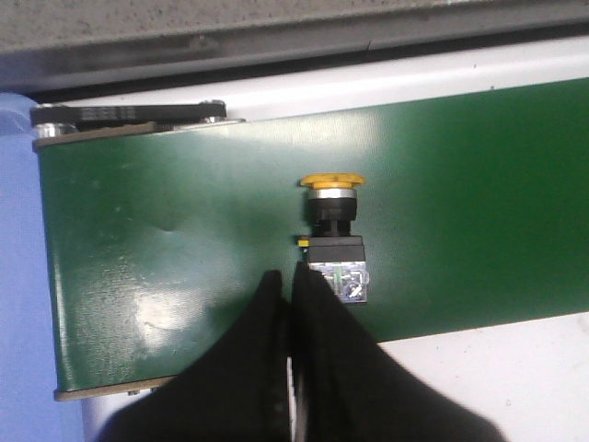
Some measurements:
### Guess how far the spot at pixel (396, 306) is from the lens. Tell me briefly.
The range from the camera to the spot at pixel (396, 306) is 27.5 centimeters.

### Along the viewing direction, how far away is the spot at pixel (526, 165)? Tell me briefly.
The distance from the camera to the spot at pixel (526, 165) is 28.6 centimeters.

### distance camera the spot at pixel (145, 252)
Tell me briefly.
The camera is separated from the spot at pixel (145, 252) by 27.2 centimeters.

